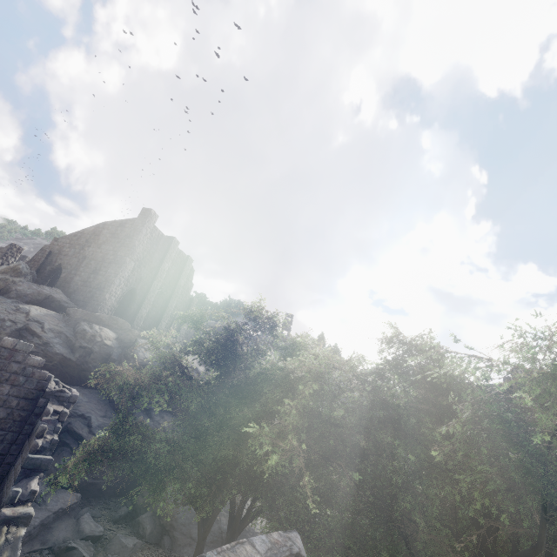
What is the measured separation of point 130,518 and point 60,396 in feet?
27.3

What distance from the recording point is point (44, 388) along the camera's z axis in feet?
40.9

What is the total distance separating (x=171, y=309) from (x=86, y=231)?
12.9 meters

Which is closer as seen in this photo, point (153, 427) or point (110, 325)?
point (153, 427)

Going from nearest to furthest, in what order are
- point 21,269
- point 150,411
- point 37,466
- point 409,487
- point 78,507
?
point 409,487 < point 37,466 < point 78,507 < point 150,411 < point 21,269

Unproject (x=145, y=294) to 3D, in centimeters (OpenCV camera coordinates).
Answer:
(-1486, 180, 3117)

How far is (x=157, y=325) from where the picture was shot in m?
33.9

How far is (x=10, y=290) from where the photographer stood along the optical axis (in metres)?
20.7

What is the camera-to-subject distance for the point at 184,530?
14.4 meters

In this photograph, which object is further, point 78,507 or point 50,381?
point 78,507

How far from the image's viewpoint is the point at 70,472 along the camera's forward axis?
6961 mm

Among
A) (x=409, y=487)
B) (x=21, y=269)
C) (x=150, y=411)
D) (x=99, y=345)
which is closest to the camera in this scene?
(x=409, y=487)

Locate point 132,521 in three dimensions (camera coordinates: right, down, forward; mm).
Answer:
(-7659, 12781, 14633)

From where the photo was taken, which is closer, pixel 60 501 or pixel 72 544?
pixel 72 544

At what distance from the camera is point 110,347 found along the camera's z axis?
20375mm

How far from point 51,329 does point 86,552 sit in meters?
13.4

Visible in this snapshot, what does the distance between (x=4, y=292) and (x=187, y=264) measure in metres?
19.1

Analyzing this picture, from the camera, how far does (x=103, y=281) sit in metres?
26.6

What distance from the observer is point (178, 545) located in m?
14.0

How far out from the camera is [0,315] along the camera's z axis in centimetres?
1825

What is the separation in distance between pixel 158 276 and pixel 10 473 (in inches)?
932

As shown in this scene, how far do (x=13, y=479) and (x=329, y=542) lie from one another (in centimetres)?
1066

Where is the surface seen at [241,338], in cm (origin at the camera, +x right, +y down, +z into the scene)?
(-140, 226, 1057)
